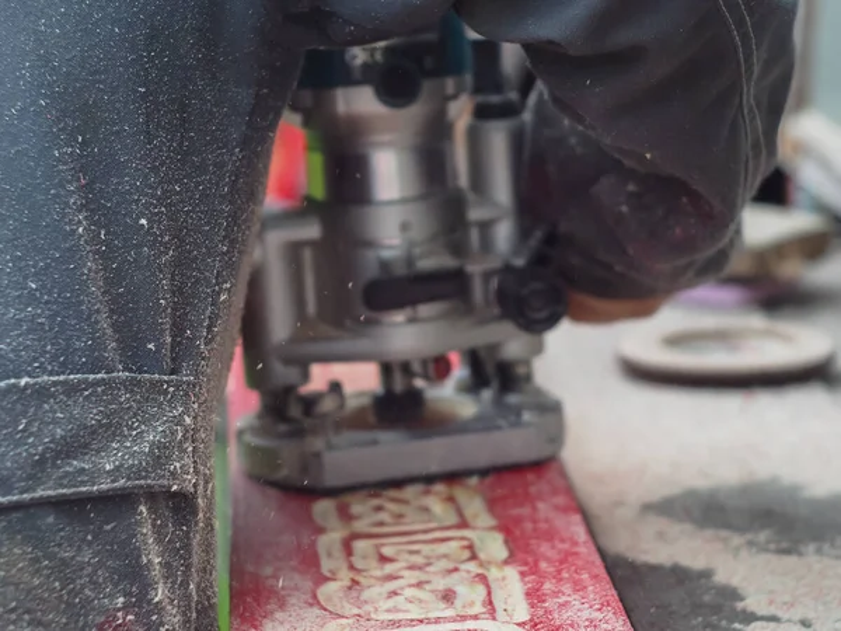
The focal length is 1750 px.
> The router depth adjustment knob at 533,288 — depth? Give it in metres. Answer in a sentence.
From where the picture was taken, the router depth adjustment knob at 533,288 is about 0.899 metres away.
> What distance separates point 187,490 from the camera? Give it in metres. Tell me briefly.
Point 187,490 sits 0.688 metres from the camera.
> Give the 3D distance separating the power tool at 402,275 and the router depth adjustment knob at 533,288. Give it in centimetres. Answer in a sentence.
A straight line from the power tool at 402,275 to the router depth adjustment knob at 533,288 would be 6.9 centimetres long.
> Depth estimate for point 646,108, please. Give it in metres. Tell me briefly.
Point 646,108 sits 0.730 metres from the camera.
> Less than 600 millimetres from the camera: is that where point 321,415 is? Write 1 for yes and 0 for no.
0
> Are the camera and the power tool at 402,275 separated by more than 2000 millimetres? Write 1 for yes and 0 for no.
0
